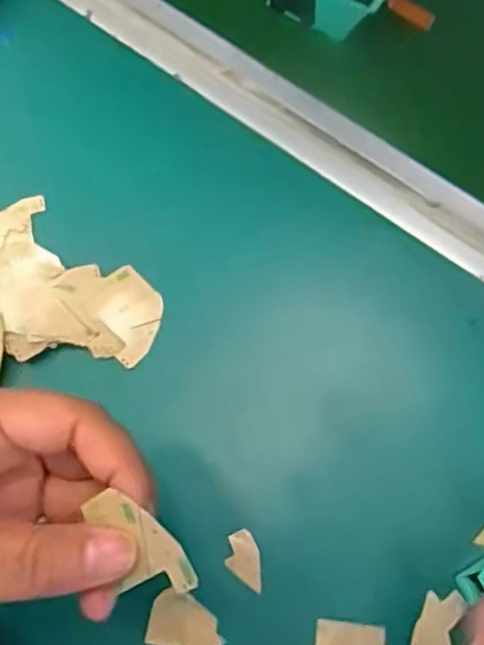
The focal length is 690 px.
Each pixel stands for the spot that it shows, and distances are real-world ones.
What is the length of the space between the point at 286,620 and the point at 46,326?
0.578ft

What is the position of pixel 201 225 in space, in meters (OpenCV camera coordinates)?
(-0.023, -0.055, 0.386)

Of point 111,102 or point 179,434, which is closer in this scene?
point 179,434

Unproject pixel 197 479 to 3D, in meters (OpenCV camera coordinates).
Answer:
(-0.020, 0.073, 0.336)

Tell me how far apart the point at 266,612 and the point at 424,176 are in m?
0.229

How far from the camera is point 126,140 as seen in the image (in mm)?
395

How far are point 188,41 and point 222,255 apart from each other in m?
0.131

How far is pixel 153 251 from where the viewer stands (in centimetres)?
38.9

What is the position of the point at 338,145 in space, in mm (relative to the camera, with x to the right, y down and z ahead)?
(54, -99, 372)

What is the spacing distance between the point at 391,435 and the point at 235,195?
155 mm

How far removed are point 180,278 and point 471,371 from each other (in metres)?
0.162

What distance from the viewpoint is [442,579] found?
311mm

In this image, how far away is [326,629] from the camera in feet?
1.014

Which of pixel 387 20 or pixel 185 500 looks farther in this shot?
pixel 387 20

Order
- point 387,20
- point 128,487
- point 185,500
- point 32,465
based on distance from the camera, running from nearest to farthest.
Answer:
point 128,487 < point 32,465 < point 185,500 < point 387,20

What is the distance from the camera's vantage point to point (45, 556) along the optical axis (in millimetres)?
211

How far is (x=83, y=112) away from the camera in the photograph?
0.399m

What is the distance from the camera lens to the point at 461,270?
1.134 feet

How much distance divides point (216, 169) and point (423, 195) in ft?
0.386

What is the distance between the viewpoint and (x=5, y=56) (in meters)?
0.397

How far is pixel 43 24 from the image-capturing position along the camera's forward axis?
40.2 centimetres

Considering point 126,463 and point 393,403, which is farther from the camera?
point 393,403

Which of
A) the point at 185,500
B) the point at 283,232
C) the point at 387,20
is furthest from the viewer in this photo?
the point at 387,20
